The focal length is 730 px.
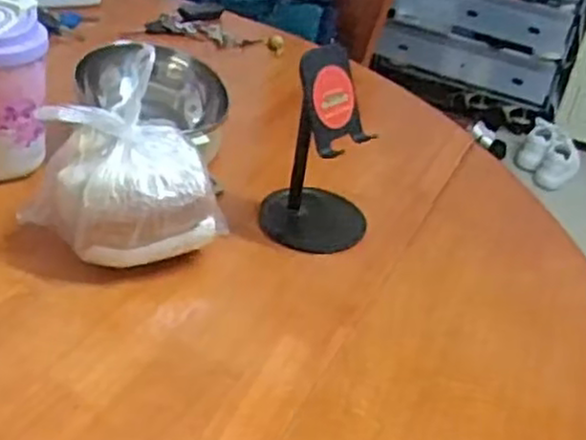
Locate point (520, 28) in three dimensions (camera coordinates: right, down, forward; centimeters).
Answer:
(83.1, -70.0, 268.1)

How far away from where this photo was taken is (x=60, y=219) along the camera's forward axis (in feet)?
1.80

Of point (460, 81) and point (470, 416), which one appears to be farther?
point (460, 81)

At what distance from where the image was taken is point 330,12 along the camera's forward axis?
1358mm

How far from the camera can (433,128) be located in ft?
2.78

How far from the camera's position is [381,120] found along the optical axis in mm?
835

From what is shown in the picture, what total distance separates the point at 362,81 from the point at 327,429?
21.34 inches

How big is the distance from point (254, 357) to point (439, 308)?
0.558 feet

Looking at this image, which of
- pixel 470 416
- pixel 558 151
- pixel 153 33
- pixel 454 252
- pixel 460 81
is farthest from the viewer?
pixel 460 81

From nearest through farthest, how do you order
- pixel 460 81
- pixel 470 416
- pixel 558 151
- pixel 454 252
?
pixel 470 416, pixel 454 252, pixel 558 151, pixel 460 81

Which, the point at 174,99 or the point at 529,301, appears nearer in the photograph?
the point at 529,301

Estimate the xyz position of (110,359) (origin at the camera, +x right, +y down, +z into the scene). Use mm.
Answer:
(-124, 95, 492)

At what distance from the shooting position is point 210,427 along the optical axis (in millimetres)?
456

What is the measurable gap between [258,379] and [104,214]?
164mm

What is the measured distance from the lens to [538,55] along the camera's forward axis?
266.0 cm

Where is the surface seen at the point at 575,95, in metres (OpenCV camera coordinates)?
(1.008, -0.444, 2.616)

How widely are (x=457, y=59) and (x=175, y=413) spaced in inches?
100.79

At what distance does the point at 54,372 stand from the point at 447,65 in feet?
8.49

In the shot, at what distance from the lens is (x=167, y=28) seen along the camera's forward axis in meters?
1.03

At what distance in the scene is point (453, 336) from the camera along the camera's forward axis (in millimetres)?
570

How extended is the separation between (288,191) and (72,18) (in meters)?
0.53

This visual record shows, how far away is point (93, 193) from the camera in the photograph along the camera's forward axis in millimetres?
529

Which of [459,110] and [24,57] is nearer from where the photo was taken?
[24,57]
